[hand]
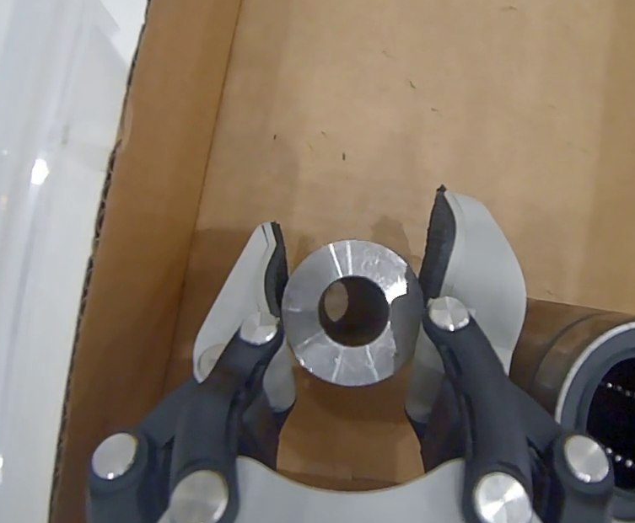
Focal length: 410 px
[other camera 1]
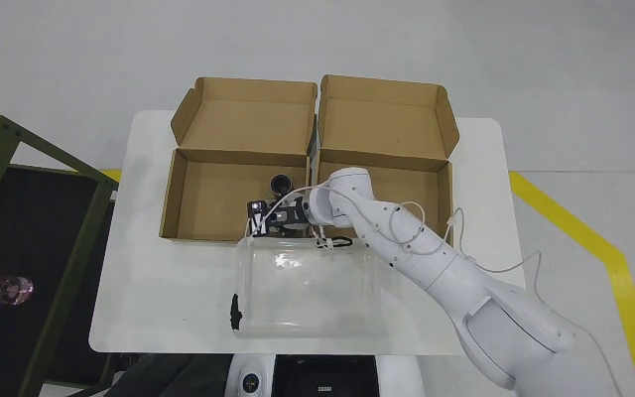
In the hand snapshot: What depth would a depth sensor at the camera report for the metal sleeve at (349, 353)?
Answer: 107 millimetres.
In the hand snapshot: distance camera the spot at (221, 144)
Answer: 157 millimetres.
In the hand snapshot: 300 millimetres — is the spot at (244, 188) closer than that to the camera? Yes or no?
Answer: Yes.
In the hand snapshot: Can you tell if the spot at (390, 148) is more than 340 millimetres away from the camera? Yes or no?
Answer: No.
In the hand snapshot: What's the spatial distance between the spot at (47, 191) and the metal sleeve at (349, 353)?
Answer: 133 millimetres.
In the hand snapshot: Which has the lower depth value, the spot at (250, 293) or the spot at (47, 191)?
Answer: The spot at (250, 293).
